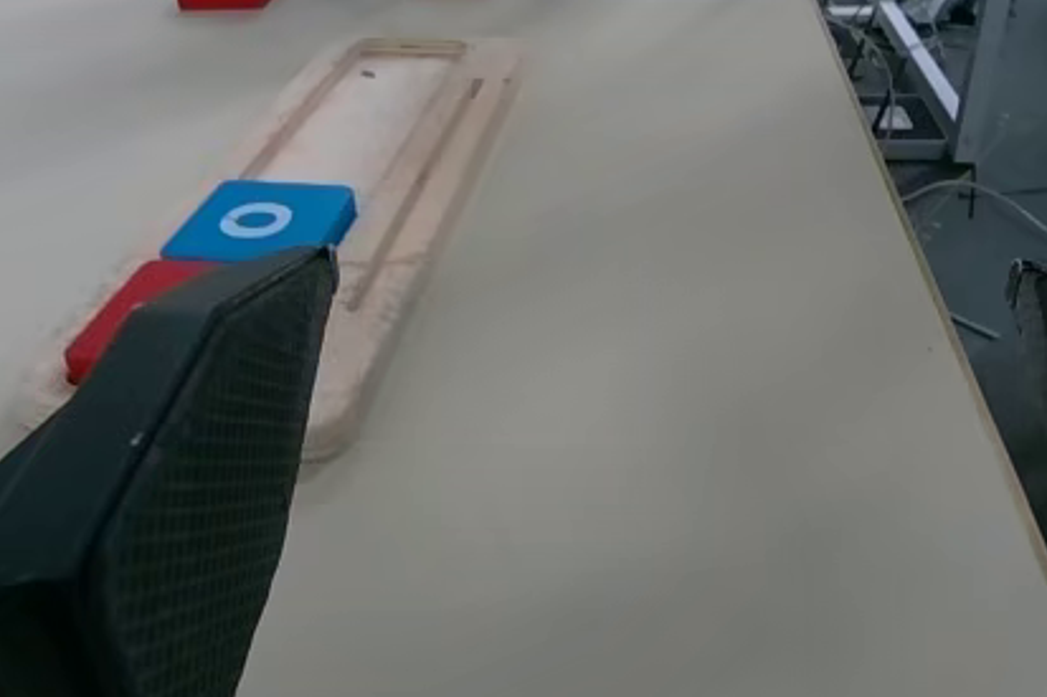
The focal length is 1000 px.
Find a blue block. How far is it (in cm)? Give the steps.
Position in the image: (252, 219)
Endpoints: (186, 220), (353, 220)
Span in pixels = 353 - 186 = 167 px
True span ≈ 3.2 cm
Distance from the camera = focal length × true span / span in pixels = 1000 × 3.2 / 167 = 19.2 cm
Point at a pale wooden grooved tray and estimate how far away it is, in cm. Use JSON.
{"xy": [391, 117], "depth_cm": 24.5}
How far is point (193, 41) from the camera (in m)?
0.309
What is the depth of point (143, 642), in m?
0.061
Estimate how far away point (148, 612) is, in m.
0.062
